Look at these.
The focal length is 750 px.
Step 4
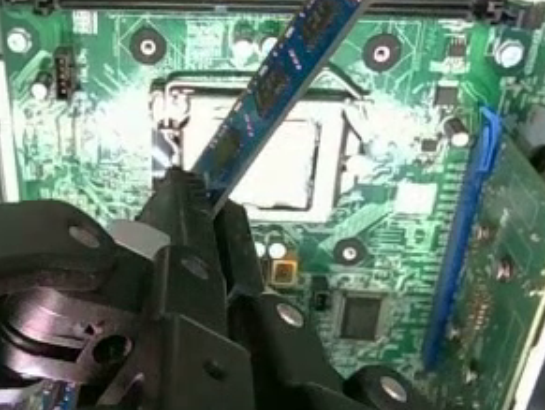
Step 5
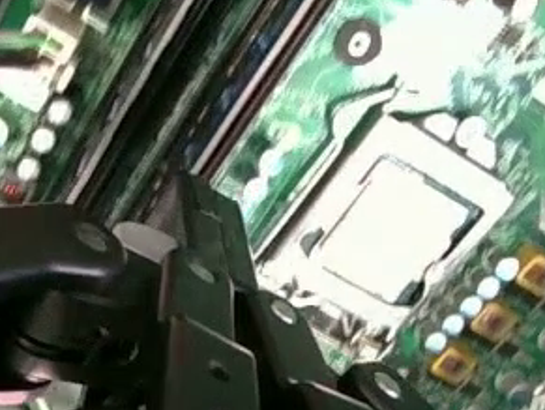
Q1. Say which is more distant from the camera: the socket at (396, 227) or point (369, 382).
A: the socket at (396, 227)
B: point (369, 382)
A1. A: the socket at (396, 227)

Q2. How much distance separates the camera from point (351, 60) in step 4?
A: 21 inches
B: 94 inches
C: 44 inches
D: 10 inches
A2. D: 10 inches

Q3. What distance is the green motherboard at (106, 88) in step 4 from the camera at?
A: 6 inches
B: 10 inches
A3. B: 10 inches

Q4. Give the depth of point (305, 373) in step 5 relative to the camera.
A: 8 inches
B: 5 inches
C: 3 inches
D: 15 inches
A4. B: 5 inches

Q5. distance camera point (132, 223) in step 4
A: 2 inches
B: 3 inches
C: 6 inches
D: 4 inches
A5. C: 6 inches

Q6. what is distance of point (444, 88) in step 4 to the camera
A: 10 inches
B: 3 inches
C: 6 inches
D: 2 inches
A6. A: 10 inches

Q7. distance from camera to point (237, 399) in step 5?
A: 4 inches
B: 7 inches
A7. A: 4 inches

